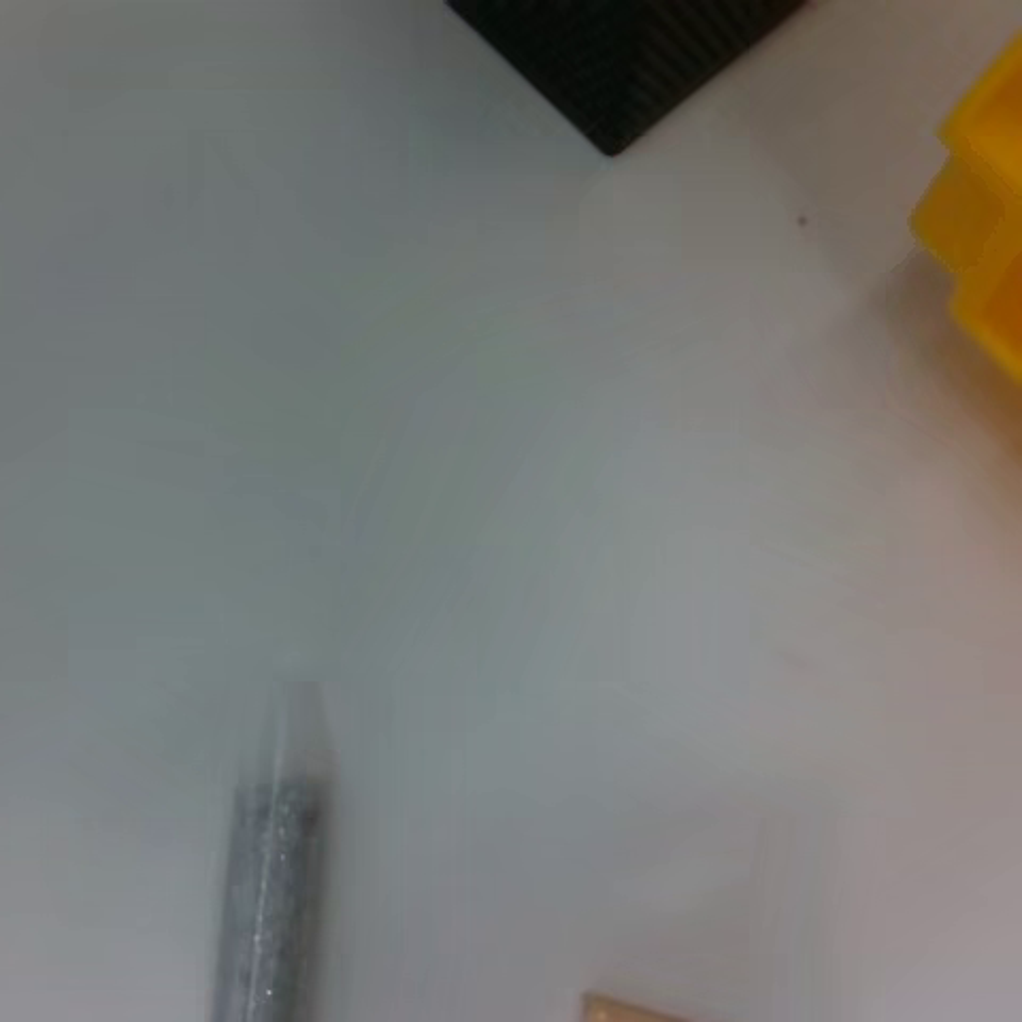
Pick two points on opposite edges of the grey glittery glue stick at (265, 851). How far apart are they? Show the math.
Actual size ~ 1.6 cm
Edges: (227, 848), (327, 857)
Apparent size = sqrt((327 - 227)**2 + (857 - 848)**2) = 100 px
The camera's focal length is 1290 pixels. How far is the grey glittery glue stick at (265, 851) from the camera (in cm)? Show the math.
Depth = focal length * actual size / apparent size = 1290 * 1.6 / 100 = 20.6 cm
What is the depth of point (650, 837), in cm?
20.6
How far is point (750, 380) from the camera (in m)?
0.22
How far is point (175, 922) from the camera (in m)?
0.21
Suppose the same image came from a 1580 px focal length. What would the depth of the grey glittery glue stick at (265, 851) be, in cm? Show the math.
Depth = focal length * actual size / apparent size = 1580 * 1.6 / 100 = 25.3 cm
